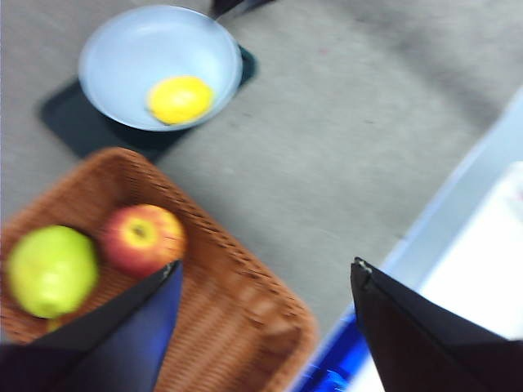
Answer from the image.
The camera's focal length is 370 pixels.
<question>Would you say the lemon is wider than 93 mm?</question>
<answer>no</answer>
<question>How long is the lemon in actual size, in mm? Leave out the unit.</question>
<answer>81</answer>
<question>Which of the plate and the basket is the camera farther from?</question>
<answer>plate</answer>
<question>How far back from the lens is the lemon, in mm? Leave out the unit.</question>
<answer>443</answer>
